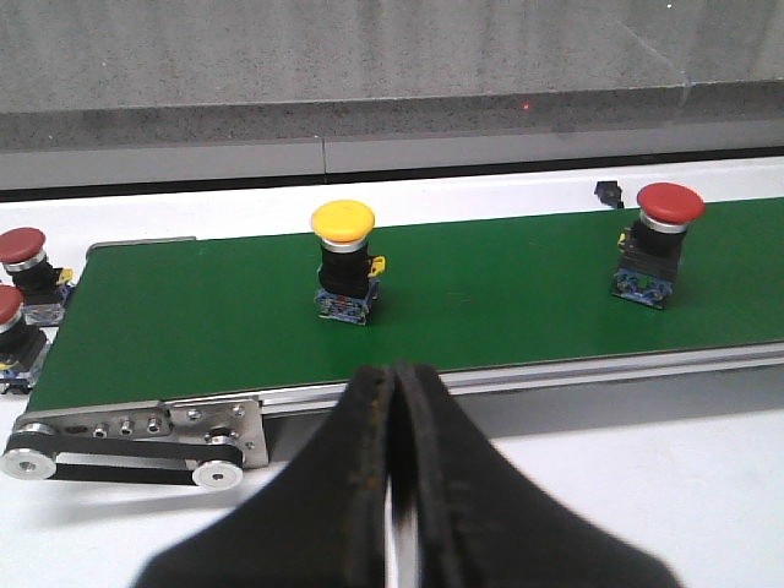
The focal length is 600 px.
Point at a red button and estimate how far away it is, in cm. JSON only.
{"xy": [668, 202], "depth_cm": 36.6}
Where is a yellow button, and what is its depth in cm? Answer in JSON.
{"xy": [341, 221], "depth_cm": 34.9}
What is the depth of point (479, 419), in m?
0.41
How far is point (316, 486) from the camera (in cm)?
7.3
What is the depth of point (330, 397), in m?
0.35
